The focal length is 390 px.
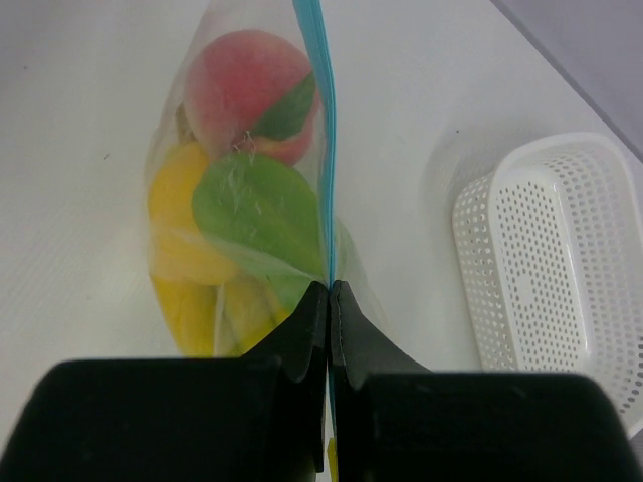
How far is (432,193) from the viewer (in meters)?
0.455

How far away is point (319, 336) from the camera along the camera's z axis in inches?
3.68

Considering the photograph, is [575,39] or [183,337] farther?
[575,39]

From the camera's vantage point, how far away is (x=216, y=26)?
1.188ft

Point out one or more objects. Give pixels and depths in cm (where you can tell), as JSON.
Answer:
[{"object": "bag", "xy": [241, 201]}, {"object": "white basket", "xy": [543, 271], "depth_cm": 51.7}, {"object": "blue zip strip", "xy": [331, 128]}]

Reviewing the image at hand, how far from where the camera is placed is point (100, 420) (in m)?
0.031

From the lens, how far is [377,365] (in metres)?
0.076

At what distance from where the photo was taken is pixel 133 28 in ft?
1.099

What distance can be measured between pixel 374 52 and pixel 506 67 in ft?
0.659

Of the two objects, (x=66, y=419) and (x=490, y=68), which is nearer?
(x=66, y=419)

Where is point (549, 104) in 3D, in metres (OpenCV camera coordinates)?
(0.308, -0.190, 0.539)

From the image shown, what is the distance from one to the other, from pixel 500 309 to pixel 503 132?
240mm

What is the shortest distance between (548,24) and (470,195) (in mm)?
288

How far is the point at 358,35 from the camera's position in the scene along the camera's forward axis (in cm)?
42.2

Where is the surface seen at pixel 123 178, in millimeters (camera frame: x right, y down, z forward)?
(-172, -54, 330)

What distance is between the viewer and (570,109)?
556 mm

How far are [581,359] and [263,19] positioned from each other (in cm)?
58.8

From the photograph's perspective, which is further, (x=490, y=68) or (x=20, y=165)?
(x=490, y=68)
